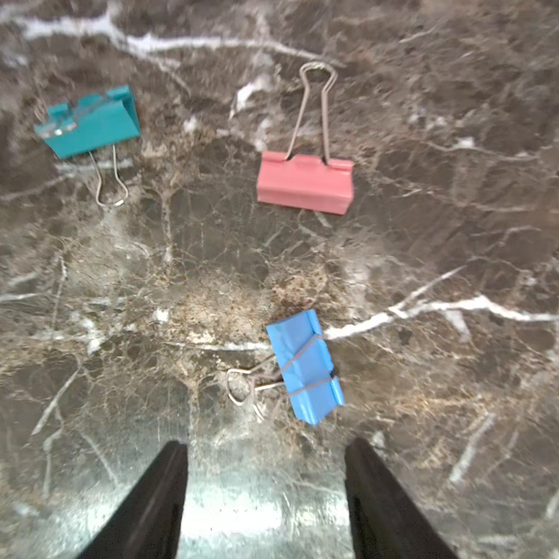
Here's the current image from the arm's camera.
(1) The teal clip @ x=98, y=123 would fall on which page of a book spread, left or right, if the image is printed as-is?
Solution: left
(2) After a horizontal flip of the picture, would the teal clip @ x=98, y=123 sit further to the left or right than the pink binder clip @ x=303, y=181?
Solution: right
